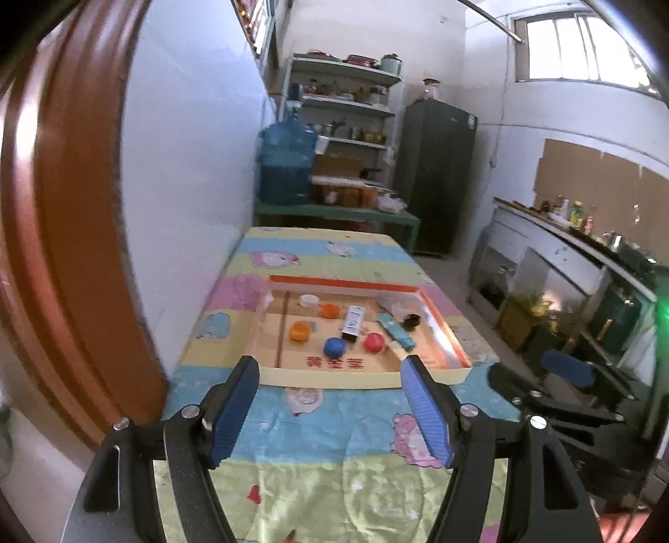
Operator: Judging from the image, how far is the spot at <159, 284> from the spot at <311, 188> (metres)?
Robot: 1.053 metres
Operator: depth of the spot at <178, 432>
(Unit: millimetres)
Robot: Estimated at 61 millimetres.
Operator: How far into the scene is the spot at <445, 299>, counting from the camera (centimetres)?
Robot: About 54.7 centimetres.
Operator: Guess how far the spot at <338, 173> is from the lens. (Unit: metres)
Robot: I'd estimate 1.202 metres.
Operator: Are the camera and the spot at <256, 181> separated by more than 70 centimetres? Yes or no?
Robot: yes
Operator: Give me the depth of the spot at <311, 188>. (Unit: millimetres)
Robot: The depth is 1176 millimetres.
